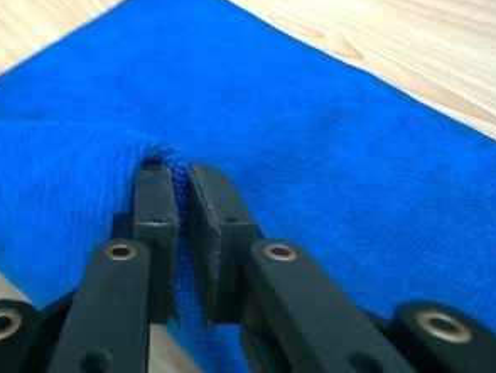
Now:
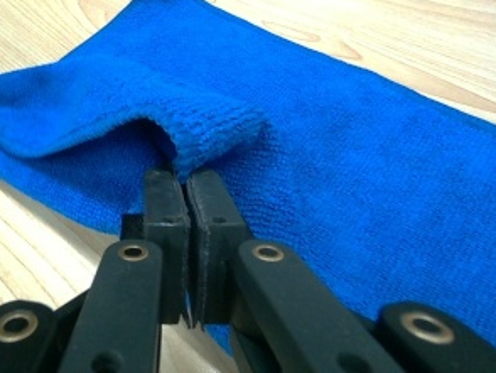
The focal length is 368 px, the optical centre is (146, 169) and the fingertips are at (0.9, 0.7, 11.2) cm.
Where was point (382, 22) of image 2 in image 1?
[386, 25]
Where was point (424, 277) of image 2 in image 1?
[392, 268]
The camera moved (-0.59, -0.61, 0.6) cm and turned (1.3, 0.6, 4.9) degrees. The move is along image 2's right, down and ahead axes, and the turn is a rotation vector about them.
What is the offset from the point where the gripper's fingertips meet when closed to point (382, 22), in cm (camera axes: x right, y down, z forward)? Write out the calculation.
In image 1: (386, 25)
Lens distortion: small
Without the rotation = (386, 25) rotated by (-1.3, -0.6, -4.9) degrees = (366, 16)
Shift in x = 366 − 382 = -16 px
Pixels from centre = 366 − 146 = 220 px
Depth = (focal length × move right − pixels from centre × move ahead) ÷ shift = (368 × (-0.59) − 220 × 0.6) ÷ (-16) = (-217.12 − 132) ÷ (-16) = -349.12 ÷ (-16) = 21.8 cm
Right of the camera ≈ 14.2 cm
Down from the camera ≈ -8.8 cm
From the fingertips = (right, down, depth) − fingertips = (14.2, -8.8, 21.8) − (0.9, 0.7, 11.2) = (13.3, -9.5, 10.6) cm
Between the fingers? no
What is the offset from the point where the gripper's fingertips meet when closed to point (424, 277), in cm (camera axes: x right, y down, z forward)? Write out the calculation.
In image 1: (392, 268)
Lens distortion: small
Without the rotation = (392, 268) rotated by (-1.3, -0.6, -4.9) degrees = (396, 255)
Shift in x = 396 − 424 = -28 px
Pixels from centre = 396 − 146 = 250 px
Depth = (focal length × move right − pixels from centre × move ahead) ÷ shift = (368 × (-0.59) − 250 × 0.6) ÷ (-28) = (-217.12 − 150) ÷ (-28) = -367.12 ÷ (-28) = 13.1 cm
Right of the camera = (x − centre x) × depth ÷ focal length = (424 − 146) × 13.1 ÷ 368 = 9.9 cm
Down from the camera = (y − centre y) × depth ÷ focal length = (277 − 169) × 13.1 ÷ 368 = 3.8 cm
From the fingertips = (right, down, depth) − fingertips = (9.9, 3.8, 13.1) − (0.9, 0.7, 11.2) = (9.0, 3.1, 1.9) cm
Between the fingers? no
